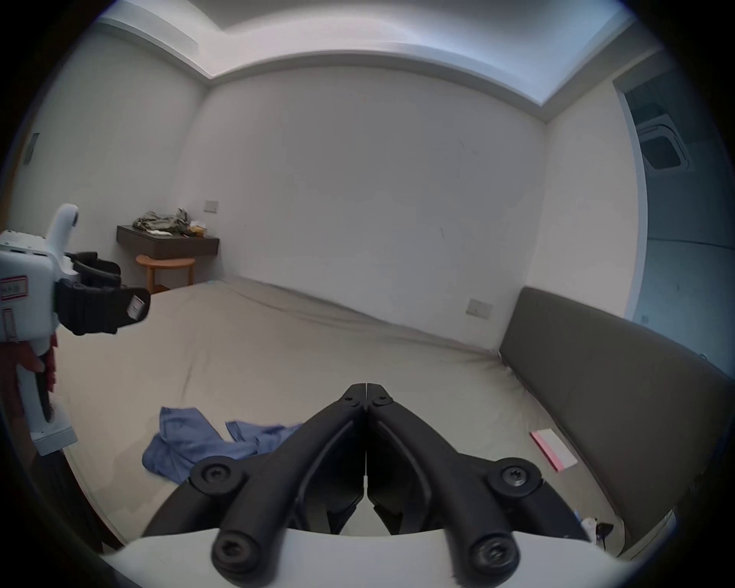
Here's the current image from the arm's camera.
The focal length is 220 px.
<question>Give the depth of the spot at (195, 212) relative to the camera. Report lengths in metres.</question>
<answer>1.452 m</answer>
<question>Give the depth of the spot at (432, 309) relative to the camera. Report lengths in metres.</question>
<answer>1.373 m</answer>
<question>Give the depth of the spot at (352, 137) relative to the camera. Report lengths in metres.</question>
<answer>1.217 m</answer>
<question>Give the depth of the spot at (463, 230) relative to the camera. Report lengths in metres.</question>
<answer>1.257 m</answer>
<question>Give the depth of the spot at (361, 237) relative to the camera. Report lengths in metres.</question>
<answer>1.345 m</answer>
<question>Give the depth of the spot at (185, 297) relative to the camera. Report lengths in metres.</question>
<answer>0.883 m</answer>
